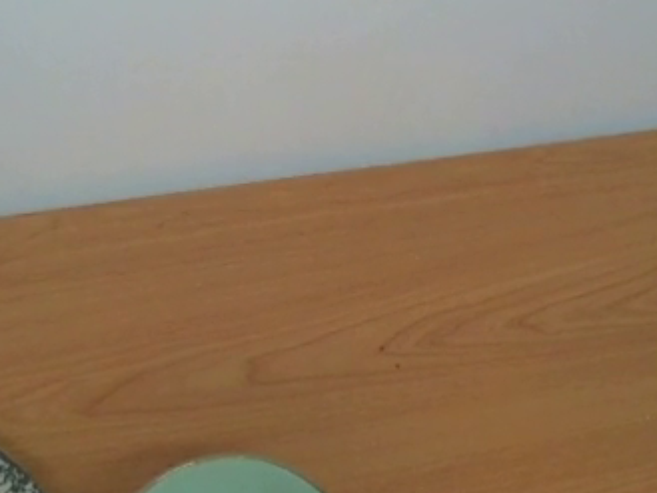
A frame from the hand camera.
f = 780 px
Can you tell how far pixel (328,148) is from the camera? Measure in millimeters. About 669 mm.
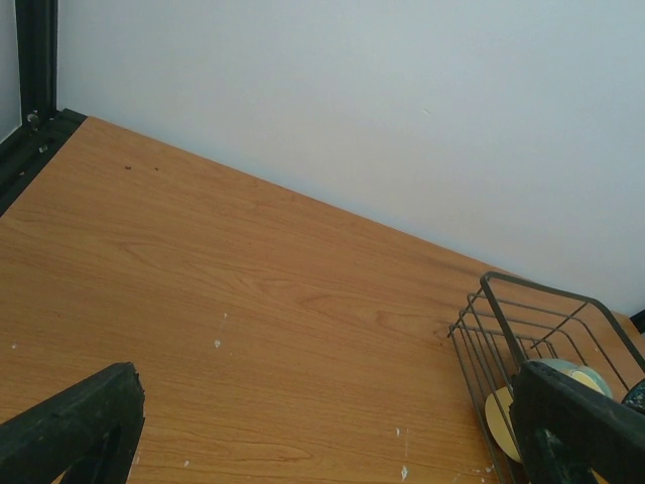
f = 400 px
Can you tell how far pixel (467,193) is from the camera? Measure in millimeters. About 633 mm.
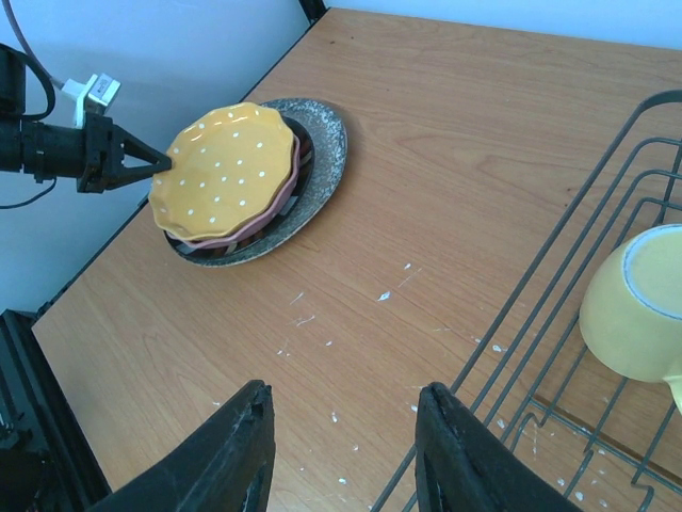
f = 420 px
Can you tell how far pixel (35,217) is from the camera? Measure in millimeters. About 614 mm.
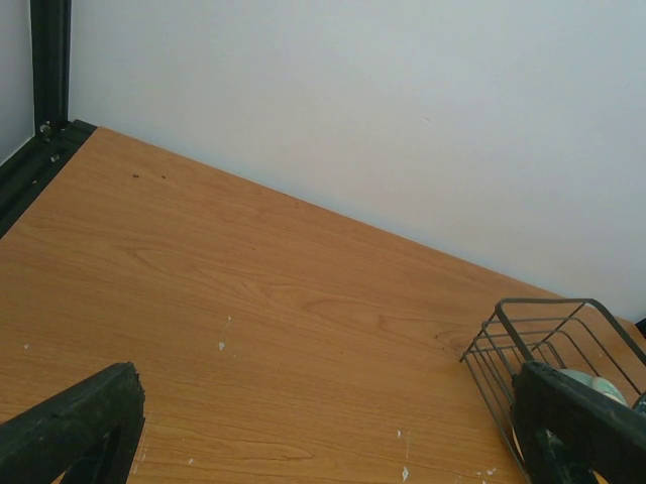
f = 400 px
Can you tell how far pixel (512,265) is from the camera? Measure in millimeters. About 748 mm.
